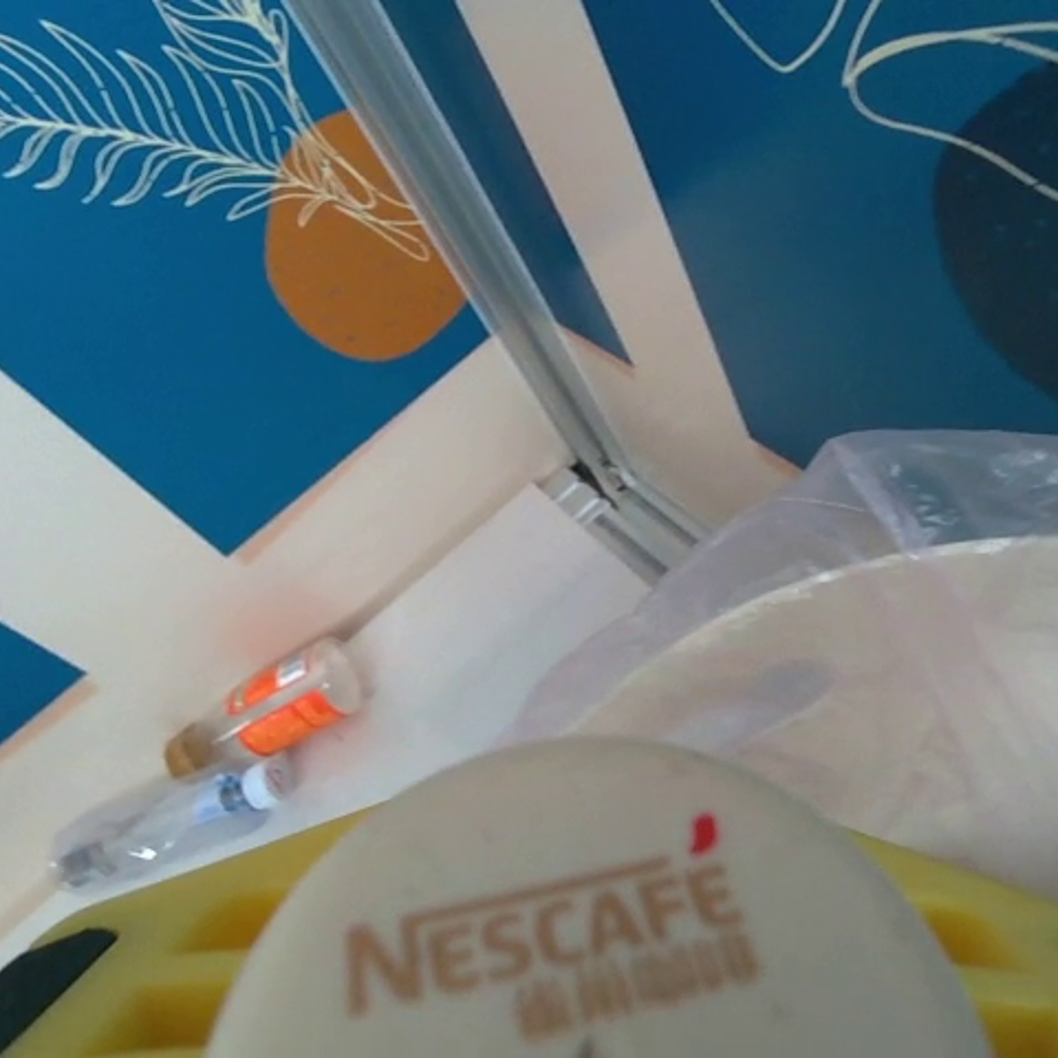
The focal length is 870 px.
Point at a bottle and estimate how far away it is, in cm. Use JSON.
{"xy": [307, 693], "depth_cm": 60.6}
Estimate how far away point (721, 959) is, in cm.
5.8
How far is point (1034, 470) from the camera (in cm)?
18.6
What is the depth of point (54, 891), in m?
0.660
